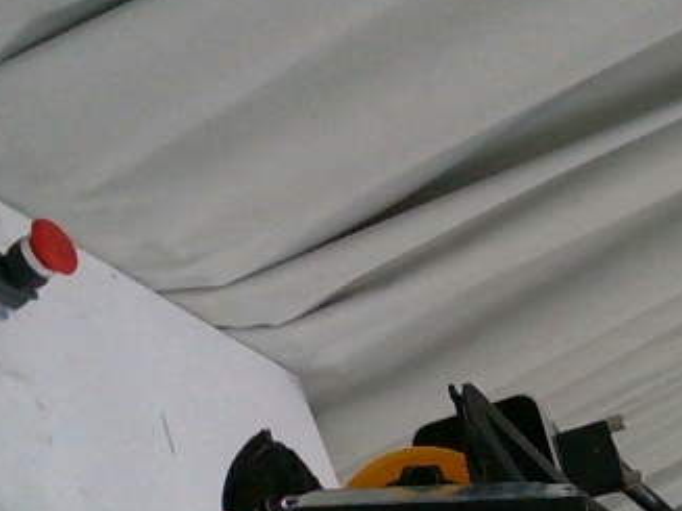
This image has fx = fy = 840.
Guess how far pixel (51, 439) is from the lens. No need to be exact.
About 53 cm.

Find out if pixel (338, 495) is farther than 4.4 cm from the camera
yes

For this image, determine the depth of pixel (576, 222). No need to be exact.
Close to 85 cm.

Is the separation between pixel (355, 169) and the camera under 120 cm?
yes

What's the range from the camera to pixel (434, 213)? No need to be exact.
Close to 79 cm.

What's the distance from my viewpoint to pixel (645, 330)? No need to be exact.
About 114 cm from the camera.

